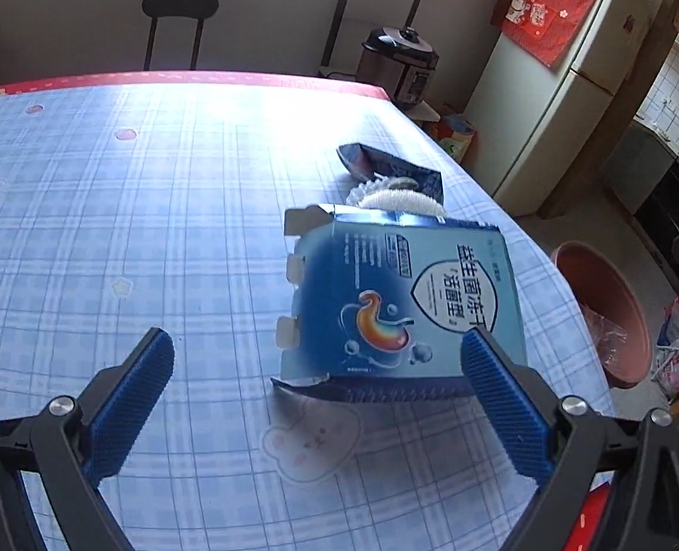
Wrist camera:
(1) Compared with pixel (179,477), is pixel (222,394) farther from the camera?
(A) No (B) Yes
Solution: B
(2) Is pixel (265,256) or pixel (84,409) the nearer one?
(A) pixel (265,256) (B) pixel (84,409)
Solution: B
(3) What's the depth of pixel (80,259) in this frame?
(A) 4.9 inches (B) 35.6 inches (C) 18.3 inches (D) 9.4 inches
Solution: D
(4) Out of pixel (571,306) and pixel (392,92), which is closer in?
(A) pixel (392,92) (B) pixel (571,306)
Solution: B
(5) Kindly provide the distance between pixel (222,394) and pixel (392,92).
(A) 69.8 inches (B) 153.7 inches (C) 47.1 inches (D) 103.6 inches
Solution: C
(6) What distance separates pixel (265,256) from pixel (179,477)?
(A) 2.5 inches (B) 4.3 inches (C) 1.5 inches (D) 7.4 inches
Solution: D
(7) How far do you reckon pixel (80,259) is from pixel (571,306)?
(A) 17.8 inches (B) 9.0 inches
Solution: A
